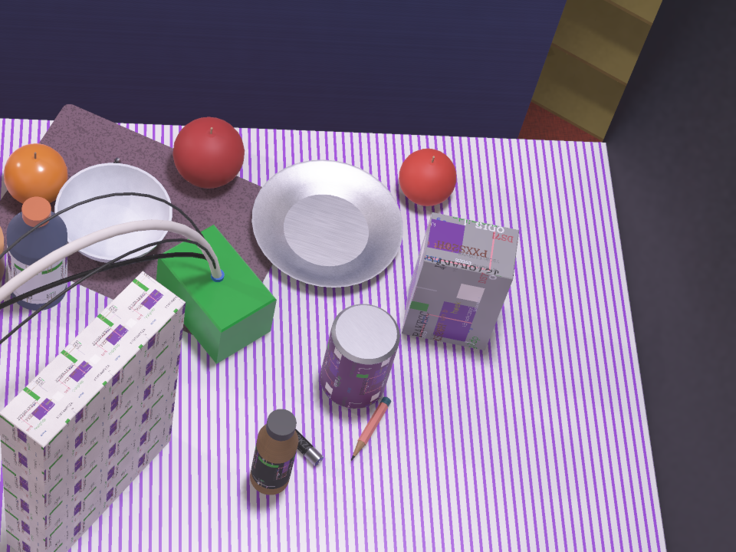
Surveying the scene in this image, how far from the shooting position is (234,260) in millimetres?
2020

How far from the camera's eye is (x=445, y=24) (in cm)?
256.1

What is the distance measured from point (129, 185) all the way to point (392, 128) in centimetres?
73.0

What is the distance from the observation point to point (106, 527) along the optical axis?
6.277 ft

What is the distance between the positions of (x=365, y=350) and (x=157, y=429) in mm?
233

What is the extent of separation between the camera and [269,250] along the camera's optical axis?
2100mm

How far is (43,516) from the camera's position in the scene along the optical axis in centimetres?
175.8

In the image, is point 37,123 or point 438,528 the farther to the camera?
point 37,123

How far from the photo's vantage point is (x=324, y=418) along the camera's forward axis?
2.02m

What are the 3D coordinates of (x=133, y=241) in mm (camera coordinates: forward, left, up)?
(2096, 267, 39)

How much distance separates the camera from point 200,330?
6.625 ft

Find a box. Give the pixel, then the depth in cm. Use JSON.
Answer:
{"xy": [460, 280], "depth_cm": 197.7}

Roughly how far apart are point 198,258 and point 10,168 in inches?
9.59

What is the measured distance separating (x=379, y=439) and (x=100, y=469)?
1.111 ft

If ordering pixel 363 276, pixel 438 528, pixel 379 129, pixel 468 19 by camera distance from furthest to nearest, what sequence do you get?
1. pixel 379 129
2. pixel 468 19
3. pixel 363 276
4. pixel 438 528

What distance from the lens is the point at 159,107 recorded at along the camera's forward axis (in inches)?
105.84

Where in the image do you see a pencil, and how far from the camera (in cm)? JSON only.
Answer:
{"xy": [372, 425], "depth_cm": 200.9}

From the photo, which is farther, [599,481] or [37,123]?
[37,123]

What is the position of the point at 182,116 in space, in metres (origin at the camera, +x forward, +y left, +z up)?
(2.709, 0.274, 0.236)
